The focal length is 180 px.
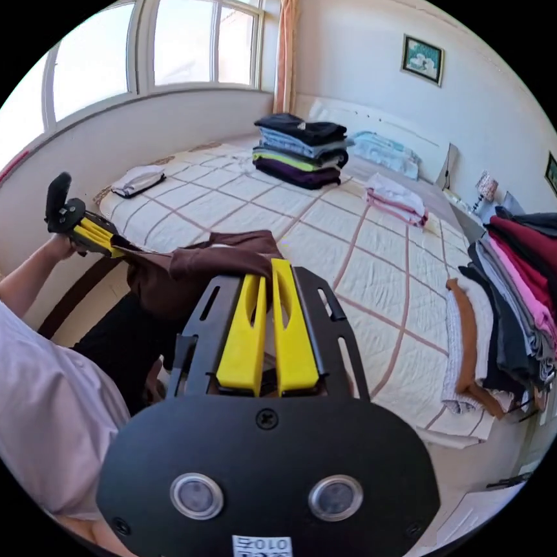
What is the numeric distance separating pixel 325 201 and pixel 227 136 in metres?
1.371

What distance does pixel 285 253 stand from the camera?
0.425 m

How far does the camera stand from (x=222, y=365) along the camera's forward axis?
62mm

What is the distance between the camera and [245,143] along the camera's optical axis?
3.936ft

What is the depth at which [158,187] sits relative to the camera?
645mm

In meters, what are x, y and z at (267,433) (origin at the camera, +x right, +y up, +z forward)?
(-0.003, -0.044, 0.040)

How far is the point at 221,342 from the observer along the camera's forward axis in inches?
2.74

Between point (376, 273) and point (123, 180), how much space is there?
112.4 centimetres

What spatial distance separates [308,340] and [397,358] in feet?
1.099

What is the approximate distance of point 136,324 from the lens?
30.7 centimetres

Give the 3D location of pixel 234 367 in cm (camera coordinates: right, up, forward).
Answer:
(-1.6, -3.3, 6.2)

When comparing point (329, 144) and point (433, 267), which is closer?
point (433, 267)

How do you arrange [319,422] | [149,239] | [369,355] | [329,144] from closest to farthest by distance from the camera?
1. [319,422]
2. [369,355]
3. [149,239]
4. [329,144]

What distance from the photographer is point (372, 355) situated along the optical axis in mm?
298

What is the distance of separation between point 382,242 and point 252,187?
509mm

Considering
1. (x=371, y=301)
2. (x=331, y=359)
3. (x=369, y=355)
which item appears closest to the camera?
(x=331, y=359)

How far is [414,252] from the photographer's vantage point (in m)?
0.500

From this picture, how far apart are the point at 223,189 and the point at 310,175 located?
349mm

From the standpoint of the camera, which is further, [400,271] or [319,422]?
[400,271]

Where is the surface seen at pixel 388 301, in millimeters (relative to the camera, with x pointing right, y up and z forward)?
(251, -50, 367)

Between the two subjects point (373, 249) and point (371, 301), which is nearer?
point (371, 301)

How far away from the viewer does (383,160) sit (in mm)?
1266

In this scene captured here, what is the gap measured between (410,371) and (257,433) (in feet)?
1.244
